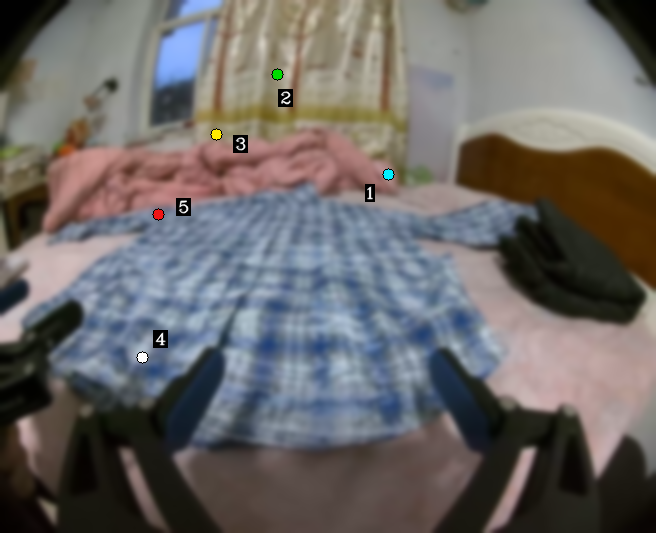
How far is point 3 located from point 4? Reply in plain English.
About 139.9 centimetres apart.
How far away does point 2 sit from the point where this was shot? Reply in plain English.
Close to 105.6 centimetres.
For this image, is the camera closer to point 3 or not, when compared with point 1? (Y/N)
N
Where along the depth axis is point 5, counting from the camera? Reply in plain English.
56.7 centimetres, roughly.
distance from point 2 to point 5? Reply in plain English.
Straight line: 109.1 centimetres.
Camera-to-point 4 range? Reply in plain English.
Close to 16.1 centimetres.
